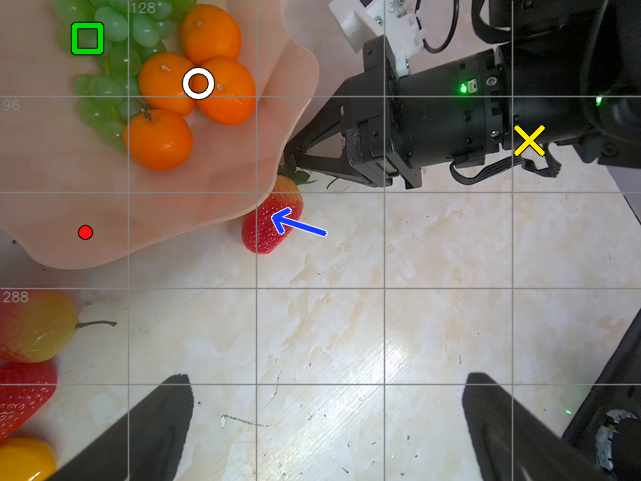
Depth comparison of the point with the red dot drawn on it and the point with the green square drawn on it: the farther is the point with the green square drawn on it.
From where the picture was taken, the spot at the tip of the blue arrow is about 0.214 metres away.
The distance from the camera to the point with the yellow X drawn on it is 0.163 metres.
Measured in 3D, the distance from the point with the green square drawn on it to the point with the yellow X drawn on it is 0.283 metres.
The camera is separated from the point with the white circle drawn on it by 0.198 metres.
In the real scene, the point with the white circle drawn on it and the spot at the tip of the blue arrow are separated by 0.100 metres, point to point.
